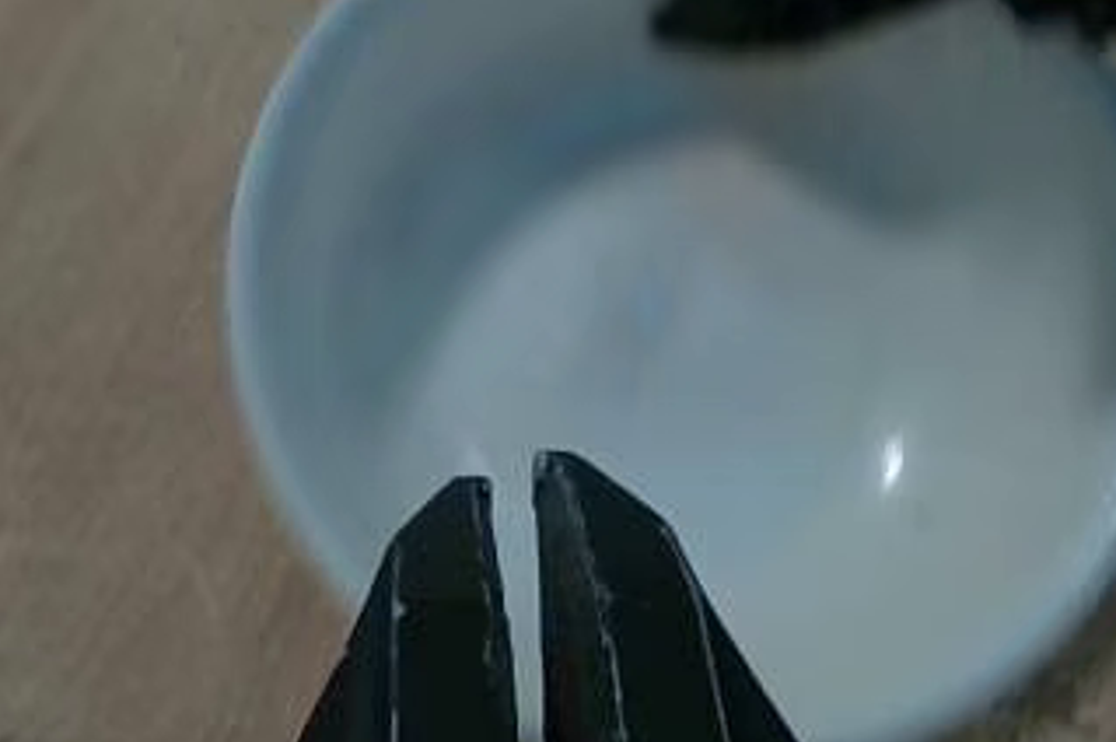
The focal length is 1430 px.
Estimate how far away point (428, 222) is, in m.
0.250
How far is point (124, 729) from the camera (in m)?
0.264
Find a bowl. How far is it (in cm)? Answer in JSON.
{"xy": [848, 299], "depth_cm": 24.2}
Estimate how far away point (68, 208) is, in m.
0.380
